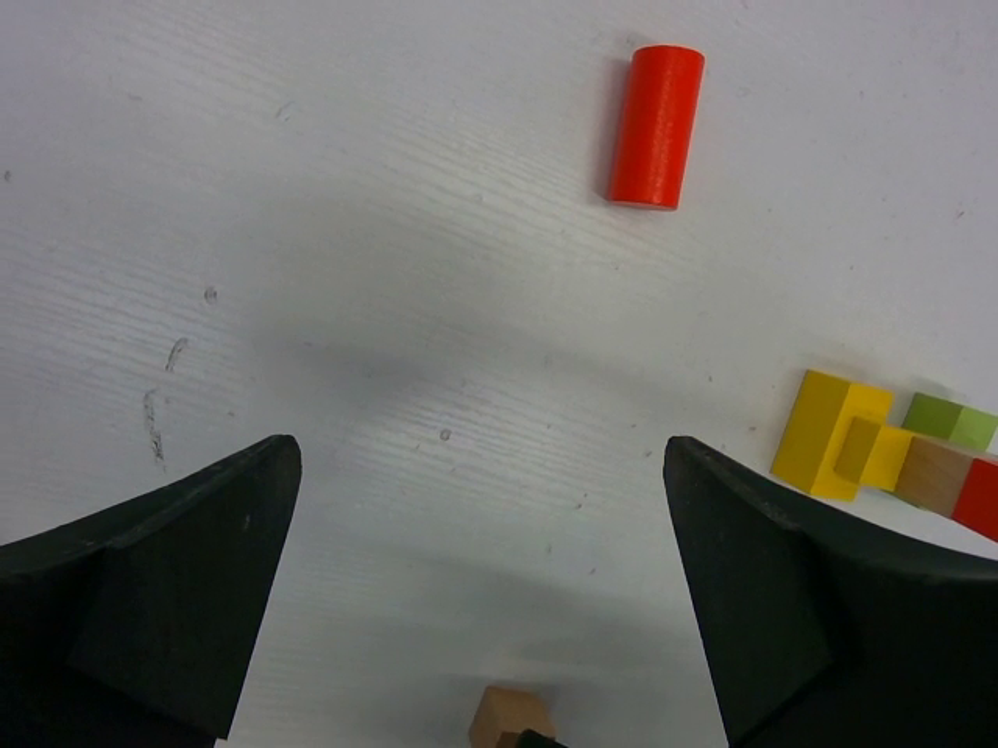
In this image, the closer of the yellow block at (835, 435) and the green block at (951, 418) to the gripper's fingertips is the yellow block.
The horizontal direction the red cylinder at (655, 127) must move in the image to reach the yellow block at (835, 435) is right.
To reach the red cylinder at (655, 127), the plain brown block at (936, 472) would have to move horizontally in the image, toward the left.
The way the red cylinder at (655, 127) must go, vertically in the frame, to land at the green block at (951, 418) is down.
the on-screen vertical direction for getting the plain brown block at (936, 472) to the red cylinder at (655, 127) is up
